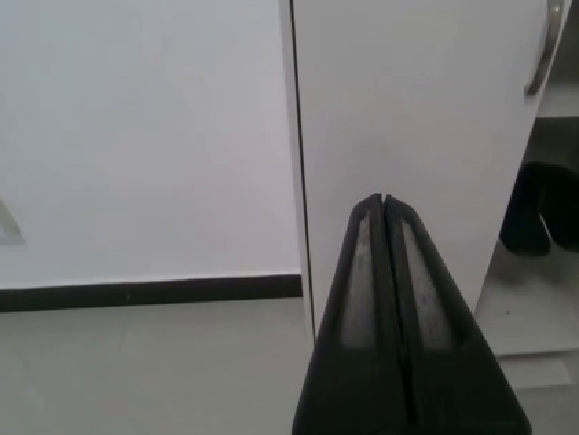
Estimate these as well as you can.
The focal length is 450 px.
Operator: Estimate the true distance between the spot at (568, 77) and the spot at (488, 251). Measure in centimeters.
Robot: Roughly 23 cm
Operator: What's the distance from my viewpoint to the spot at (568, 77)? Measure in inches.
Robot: Roughly 20 in
